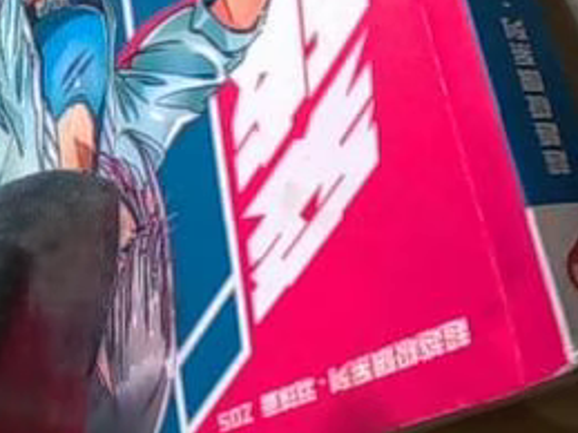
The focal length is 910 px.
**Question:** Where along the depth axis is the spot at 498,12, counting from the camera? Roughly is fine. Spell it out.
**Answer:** Ten centimetres

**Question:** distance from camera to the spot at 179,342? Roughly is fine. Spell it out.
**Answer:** Fourteen centimetres

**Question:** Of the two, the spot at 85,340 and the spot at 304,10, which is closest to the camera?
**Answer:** The spot at 85,340

